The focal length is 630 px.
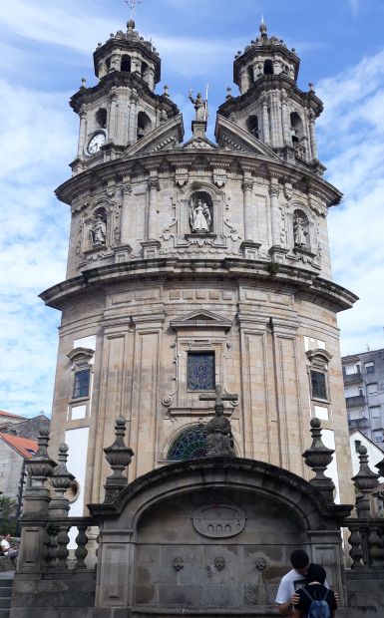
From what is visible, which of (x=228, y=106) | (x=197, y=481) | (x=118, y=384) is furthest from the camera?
(x=228, y=106)

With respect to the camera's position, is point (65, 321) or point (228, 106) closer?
point (65, 321)

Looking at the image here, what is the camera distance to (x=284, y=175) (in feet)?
79.3

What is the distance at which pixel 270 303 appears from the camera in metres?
21.5

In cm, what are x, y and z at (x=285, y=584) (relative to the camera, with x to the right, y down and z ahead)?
(103, 303, 689)

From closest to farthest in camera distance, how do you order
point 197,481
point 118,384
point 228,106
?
point 197,481 → point 118,384 → point 228,106

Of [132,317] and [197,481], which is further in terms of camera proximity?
[132,317]

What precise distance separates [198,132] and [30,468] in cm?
1673

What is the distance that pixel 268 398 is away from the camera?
65.7ft

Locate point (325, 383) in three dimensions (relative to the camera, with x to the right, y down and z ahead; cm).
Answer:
(468, 260, 2197)

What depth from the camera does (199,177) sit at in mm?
23359

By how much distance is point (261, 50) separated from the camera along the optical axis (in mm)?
31188

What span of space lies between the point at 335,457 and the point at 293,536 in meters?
10.6

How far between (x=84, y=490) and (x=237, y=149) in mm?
14920

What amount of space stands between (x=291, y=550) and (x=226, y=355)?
397 inches

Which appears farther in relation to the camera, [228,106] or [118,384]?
[228,106]

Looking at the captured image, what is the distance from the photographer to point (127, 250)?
73.6 feet

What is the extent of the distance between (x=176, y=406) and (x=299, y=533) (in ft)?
30.3

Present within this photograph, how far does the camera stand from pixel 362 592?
1049 centimetres

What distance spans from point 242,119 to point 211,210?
28.8 feet

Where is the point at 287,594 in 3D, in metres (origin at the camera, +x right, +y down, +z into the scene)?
(1.04, 3.11, 6.83)

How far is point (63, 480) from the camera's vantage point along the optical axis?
542 inches

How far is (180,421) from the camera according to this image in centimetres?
1952
